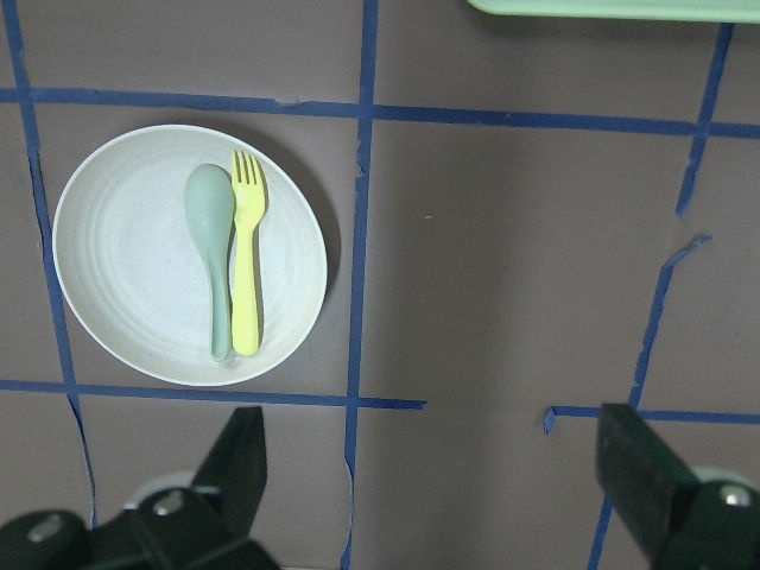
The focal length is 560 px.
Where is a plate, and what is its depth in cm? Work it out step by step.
Position in the image: (132, 286)
Edge pixels: (62, 192), (316, 319)
Span in the image = sqrt((316 - 62)^2 + (319 - 192)^2) = 284 px
Actual span: about 19.7 cm
Distance from the camera = focal length * actual span / span in the image = 560 * 19.7 / 284 = 38.8 cm
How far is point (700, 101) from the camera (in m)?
0.39
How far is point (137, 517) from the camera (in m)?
0.10
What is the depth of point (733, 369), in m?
0.46
